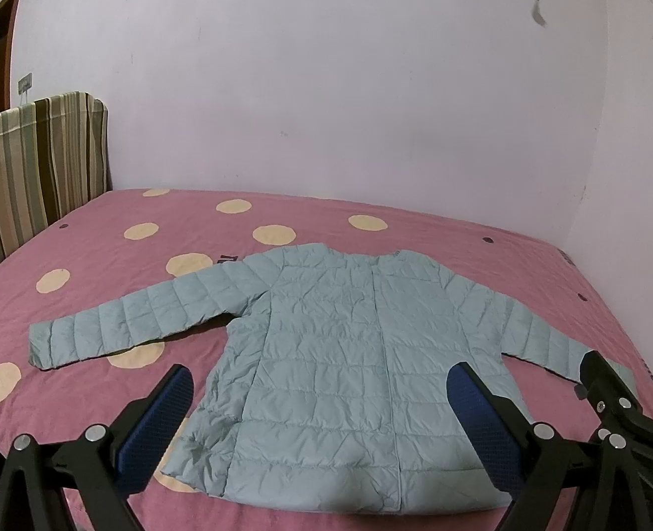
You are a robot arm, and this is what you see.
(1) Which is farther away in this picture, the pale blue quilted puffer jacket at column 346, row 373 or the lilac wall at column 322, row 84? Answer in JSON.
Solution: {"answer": "lilac wall"}
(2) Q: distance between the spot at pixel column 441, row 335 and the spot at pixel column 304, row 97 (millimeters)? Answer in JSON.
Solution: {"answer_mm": 749}
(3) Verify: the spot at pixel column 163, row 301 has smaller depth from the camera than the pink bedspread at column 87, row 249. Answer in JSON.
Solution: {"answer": true}
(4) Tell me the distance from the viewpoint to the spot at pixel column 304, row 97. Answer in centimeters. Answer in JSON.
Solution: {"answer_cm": 81.6}
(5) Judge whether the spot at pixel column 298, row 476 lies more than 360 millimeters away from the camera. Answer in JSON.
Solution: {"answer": false}
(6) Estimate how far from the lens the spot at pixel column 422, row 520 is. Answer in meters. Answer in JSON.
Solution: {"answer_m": 0.219}
